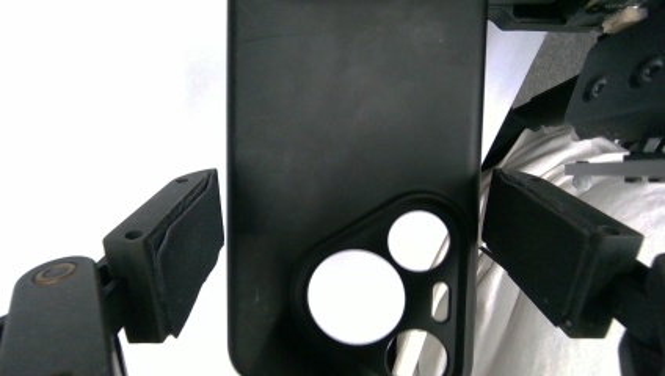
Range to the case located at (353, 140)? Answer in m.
about 0.100 m
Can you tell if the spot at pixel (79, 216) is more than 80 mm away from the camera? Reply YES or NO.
YES
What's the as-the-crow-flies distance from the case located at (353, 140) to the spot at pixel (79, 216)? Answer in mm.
about 156 mm
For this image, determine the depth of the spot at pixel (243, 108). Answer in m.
about 0.101 m
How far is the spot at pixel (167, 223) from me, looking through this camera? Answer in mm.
about 71 mm
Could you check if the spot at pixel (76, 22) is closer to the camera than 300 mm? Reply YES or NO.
YES
